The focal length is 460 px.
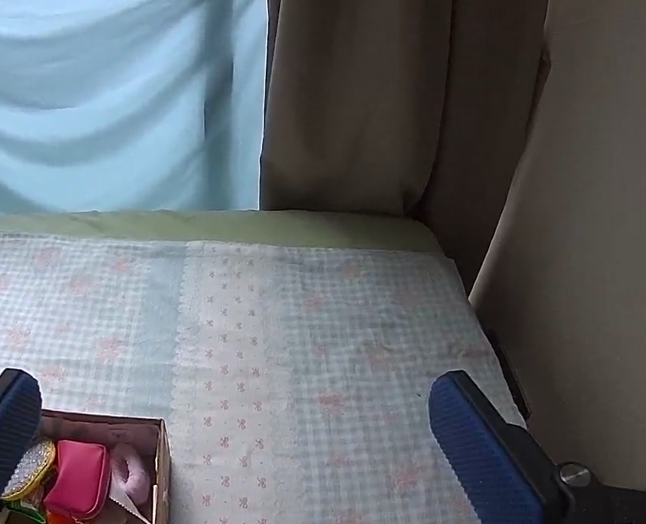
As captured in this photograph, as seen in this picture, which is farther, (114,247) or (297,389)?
(114,247)

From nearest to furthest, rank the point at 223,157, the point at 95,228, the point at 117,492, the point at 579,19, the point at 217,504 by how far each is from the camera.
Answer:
the point at 117,492
the point at 217,504
the point at 579,19
the point at 95,228
the point at 223,157

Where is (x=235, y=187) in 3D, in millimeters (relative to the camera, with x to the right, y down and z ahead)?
(-234, -201, 1219)

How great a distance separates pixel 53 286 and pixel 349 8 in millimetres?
764

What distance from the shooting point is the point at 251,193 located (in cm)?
122.9

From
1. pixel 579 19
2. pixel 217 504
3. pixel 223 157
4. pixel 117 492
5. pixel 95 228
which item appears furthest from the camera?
pixel 223 157

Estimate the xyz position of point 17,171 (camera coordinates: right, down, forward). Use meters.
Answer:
(-0.831, -0.252, 1.053)

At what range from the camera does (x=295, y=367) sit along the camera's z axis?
718mm

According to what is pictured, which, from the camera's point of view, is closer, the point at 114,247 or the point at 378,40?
the point at 378,40

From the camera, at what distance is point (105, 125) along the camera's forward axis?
1.038 m

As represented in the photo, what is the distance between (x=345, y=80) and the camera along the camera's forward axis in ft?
2.803

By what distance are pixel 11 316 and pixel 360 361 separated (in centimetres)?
61.9

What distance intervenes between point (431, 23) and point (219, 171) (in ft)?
2.195

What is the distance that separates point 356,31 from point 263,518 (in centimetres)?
81.2

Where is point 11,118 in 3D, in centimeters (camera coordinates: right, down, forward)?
(-79.3, -37.8, 95.7)

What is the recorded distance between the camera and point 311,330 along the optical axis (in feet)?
2.546

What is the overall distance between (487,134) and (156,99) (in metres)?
0.779

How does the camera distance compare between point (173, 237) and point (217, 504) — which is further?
point (173, 237)

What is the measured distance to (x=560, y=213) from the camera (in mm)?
828

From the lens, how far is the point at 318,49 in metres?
0.813

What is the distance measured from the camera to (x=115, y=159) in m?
1.101

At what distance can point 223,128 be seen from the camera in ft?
3.664

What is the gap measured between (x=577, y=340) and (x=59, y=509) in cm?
86.6
